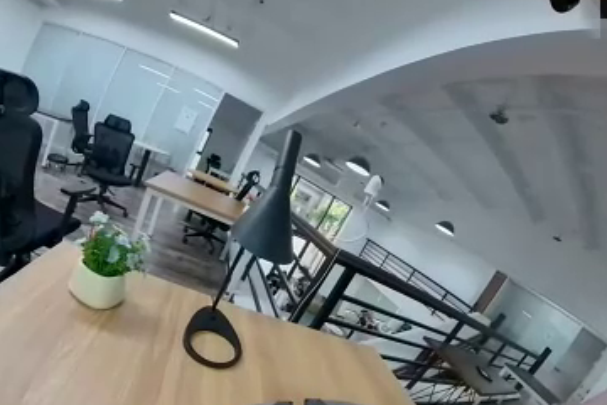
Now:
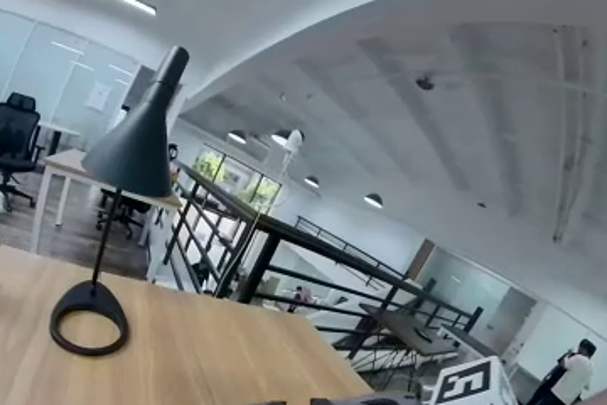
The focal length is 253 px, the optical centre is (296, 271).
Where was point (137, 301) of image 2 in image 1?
[243, 325]
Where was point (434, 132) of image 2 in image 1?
[508, 162]
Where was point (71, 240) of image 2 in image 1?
[160, 251]
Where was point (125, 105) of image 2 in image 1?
[210, 128]
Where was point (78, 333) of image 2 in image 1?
[204, 349]
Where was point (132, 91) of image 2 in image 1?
[217, 116]
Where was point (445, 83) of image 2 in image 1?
[520, 116]
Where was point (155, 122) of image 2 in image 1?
[282, 203]
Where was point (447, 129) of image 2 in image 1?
[522, 159]
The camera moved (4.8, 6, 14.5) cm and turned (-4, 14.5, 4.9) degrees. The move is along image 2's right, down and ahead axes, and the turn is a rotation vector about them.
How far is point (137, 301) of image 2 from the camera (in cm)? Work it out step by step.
Match in image 1: (243, 325)
Lens distortion: too large to triangulate
Depth ≈ 53.3 cm
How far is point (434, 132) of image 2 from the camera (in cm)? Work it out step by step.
Match in image 1: (508, 162)
Lens distortion: too large to triangulate
Depth ≈ 325.6 cm
